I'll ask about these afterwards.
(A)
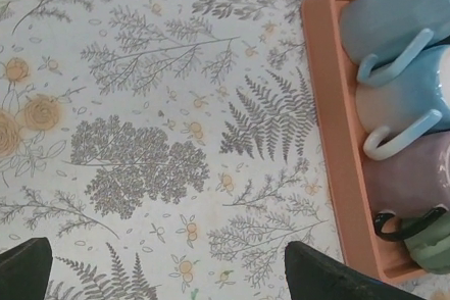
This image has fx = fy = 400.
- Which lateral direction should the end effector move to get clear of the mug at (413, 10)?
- left
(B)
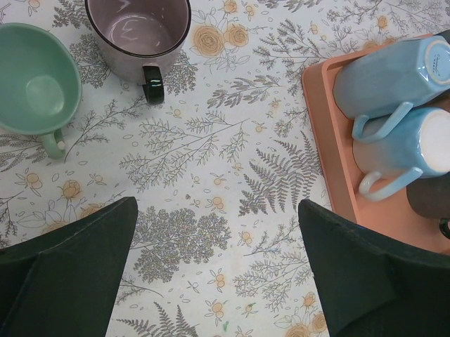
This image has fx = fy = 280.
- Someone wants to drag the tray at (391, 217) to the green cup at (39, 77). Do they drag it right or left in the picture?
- left
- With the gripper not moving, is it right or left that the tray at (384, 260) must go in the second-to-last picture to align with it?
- left
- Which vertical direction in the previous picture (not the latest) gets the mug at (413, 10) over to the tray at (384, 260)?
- down
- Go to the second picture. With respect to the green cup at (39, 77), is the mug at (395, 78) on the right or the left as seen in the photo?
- right
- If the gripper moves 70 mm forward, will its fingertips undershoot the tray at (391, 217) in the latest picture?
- yes
